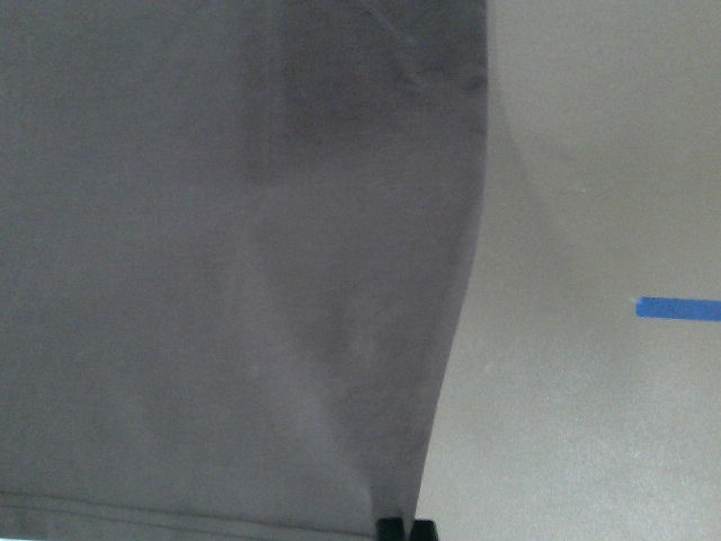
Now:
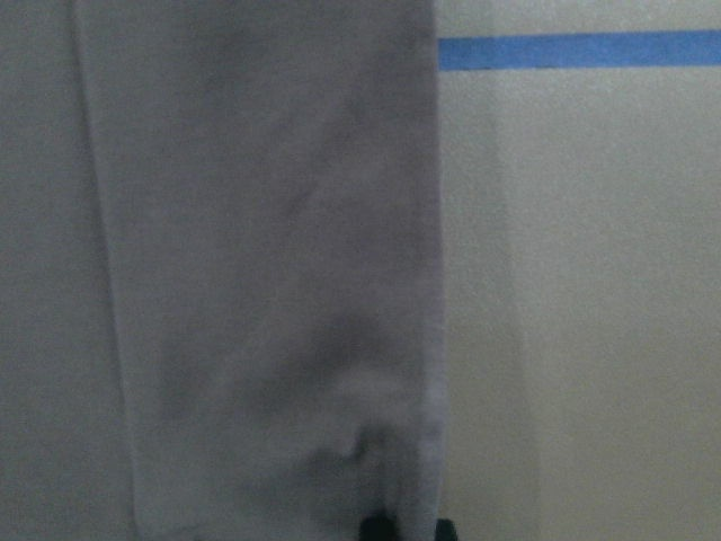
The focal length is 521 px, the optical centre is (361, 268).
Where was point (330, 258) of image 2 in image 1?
out of view
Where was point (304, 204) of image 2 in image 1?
out of view
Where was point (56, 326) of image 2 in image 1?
out of view
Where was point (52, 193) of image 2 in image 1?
out of view
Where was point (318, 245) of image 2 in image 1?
out of view
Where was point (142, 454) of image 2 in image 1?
out of view
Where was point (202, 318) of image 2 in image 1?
out of view
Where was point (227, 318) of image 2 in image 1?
out of view
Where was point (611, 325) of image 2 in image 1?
out of view
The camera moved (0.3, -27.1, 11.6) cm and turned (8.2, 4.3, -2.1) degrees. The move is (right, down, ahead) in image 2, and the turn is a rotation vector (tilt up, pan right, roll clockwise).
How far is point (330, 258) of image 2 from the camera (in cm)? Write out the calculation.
Match in image 1: out of view, so can't triangulate
Depth: about 16.6 cm
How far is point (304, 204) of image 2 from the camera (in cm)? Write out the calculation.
Match in image 1: out of view, so can't triangulate
Depth: about 16.8 cm
